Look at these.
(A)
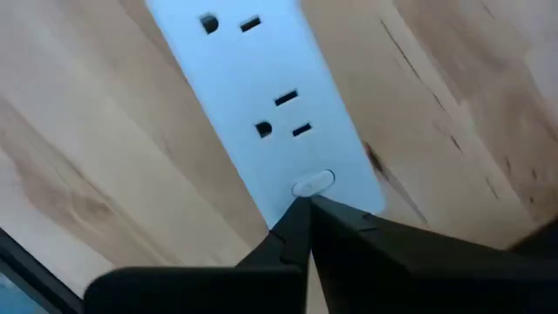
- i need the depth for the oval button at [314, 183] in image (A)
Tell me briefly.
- 101 mm or so.
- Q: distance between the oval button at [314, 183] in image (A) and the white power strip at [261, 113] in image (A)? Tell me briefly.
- Straight line: 31 mm.
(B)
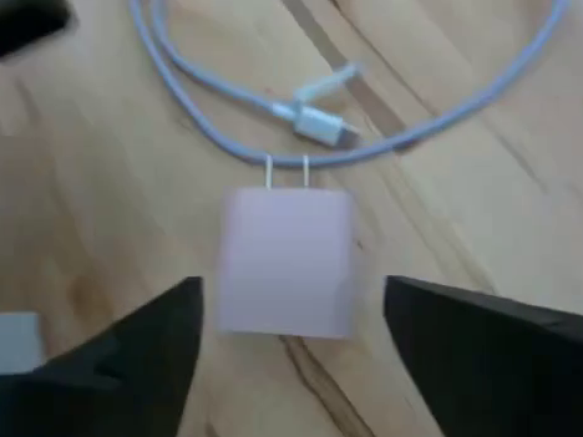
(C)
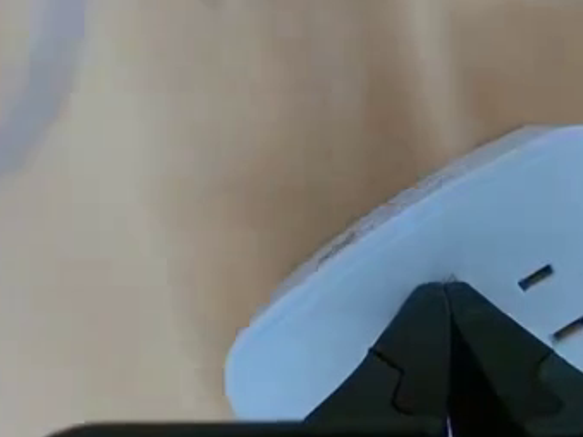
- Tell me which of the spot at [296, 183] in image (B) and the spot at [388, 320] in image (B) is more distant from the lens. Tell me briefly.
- That's the spot at [296, 183] in image (B).
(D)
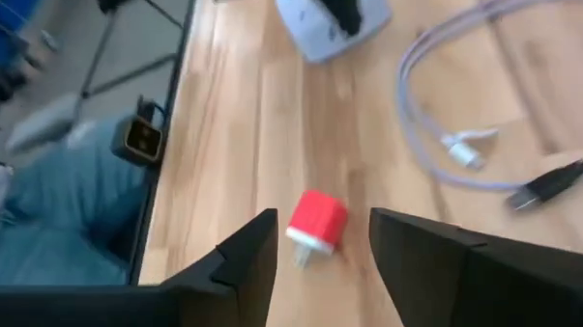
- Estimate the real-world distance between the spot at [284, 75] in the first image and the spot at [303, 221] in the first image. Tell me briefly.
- 48 mm or so.
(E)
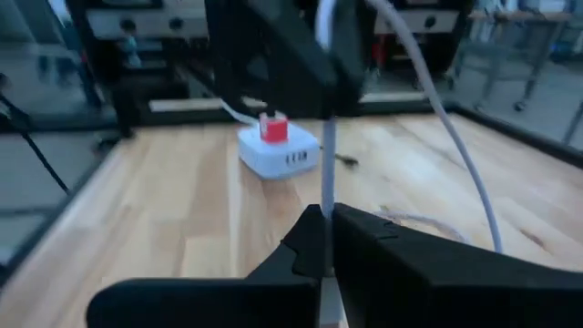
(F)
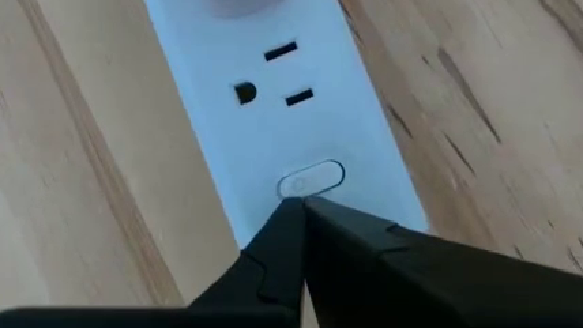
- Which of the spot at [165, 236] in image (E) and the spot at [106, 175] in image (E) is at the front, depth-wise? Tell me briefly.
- That's the spot at [165, 236] in image (E).
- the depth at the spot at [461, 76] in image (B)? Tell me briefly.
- 171 mm, roughly.
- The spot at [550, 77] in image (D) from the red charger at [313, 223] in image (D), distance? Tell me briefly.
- Looks like 199 mm.
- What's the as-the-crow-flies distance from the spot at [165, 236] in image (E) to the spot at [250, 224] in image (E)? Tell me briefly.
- roughly 86 mm
